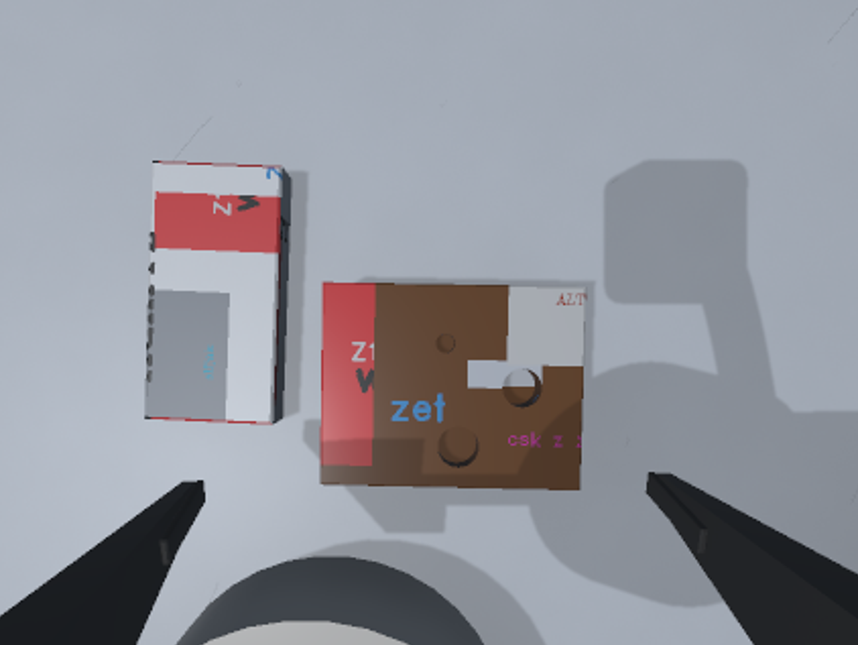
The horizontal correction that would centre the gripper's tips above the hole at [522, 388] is 3.4 centimetres.
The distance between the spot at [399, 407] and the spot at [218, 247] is 7.1 centimetres.
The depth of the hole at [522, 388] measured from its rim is 1.0 centimetres.
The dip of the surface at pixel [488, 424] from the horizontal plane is 0 deg.
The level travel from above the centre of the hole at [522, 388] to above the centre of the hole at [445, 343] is 2.4 centimetres.
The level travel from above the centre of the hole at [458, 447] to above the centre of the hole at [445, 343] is 2.9 centimetres.
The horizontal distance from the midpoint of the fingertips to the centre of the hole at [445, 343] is 3.4 centimetres.
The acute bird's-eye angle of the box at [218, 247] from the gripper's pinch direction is 87 deg.
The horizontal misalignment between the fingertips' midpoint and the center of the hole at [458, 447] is 1.1 centimetres.
